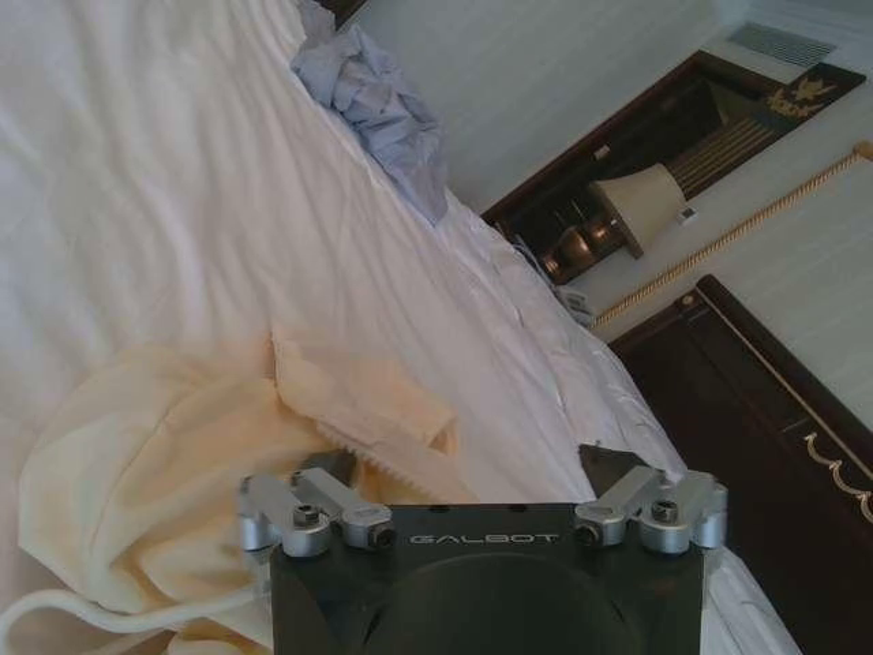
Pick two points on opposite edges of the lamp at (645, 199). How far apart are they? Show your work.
Physical size: about 32.6 cm
Opposite edges: (612, 222), (675, 180)
Size in the image = sqrt((675 - 612)^2 + (222 - 180)^2) = 76 px
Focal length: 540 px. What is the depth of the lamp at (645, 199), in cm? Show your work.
Depth = focal length * physical size / size in the image = 540 * 32.6 / 76 = 231.6 cm
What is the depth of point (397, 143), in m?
0.974
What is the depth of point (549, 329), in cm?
127.2
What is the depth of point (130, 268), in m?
0.290
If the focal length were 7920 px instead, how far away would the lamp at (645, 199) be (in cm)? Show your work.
Depth = focal length * physical size / size in the image = 7920 * 32.6 / 76 = 3397.3 cm
